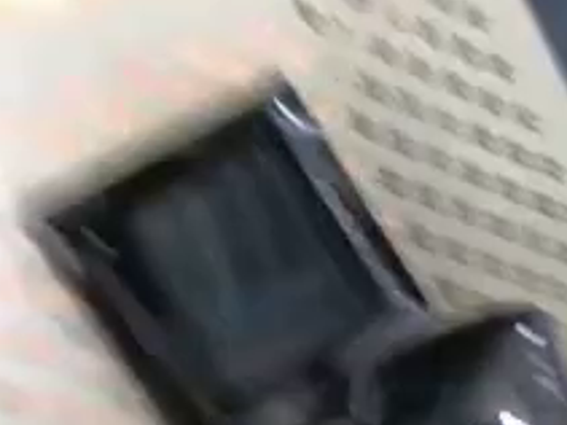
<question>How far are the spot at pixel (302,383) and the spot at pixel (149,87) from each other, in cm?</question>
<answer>Straight-line distance, the spot at pixel (302,383) to the spot at pixel (149,87): 7.8 cm.</answer>
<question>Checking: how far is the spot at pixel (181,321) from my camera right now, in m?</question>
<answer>The z-distance from the camera to the spot at pixel (181,321) is 0.182 m.</answer>
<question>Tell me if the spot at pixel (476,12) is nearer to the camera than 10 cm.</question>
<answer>No.</answer>
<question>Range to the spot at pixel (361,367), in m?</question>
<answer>The spot at pixel (361,367) has a depth from the camera of 0.185 m.</answer>
